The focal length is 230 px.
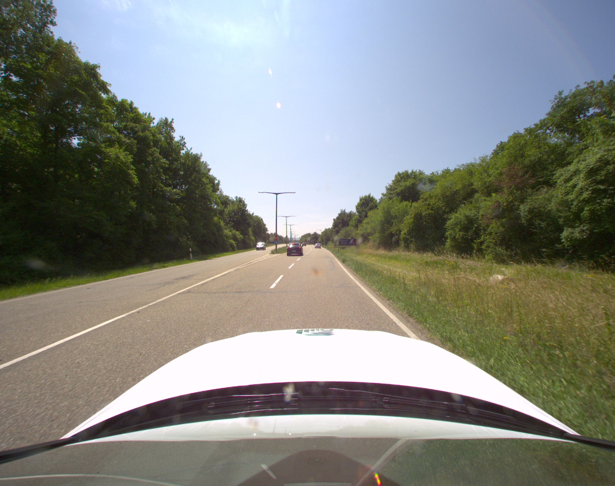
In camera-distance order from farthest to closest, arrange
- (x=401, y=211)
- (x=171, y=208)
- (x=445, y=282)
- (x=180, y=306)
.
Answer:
(x=401, y=211) → (x=171, y=208) → (x=445, y=282) → (x=180, y=306)

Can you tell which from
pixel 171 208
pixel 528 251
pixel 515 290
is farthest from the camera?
pixel 171 208

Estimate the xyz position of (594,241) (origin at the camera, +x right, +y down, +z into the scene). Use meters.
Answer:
(14.95, 0.00, 12.18)

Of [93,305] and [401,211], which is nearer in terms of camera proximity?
[93,305]

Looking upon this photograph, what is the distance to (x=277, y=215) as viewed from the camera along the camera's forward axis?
112ft

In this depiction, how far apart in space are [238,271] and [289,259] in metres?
9.12

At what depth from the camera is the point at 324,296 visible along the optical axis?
6.63 metres

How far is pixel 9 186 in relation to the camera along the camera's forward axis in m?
14.8

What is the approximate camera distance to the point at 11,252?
1127 centimetres

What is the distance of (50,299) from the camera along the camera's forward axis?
7.13 metres

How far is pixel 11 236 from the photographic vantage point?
11210mm

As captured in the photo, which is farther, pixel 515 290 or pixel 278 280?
pixel 278 280

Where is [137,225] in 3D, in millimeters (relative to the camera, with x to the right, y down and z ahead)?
(-14886, -1348, 19631)

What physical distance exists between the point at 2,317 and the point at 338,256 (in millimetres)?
20626

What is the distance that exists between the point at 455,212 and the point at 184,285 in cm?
2174

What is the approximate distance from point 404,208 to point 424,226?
23.0ft

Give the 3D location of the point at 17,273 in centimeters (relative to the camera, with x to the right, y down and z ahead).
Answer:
(-1337, 145, 1045)

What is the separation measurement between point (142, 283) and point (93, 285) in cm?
205

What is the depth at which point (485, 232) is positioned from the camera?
1869 cm

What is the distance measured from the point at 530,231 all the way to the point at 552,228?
3.65 meters

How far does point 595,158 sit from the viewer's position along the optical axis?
36.7 feet

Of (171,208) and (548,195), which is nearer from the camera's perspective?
(548,195)

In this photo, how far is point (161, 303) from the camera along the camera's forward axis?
619cm
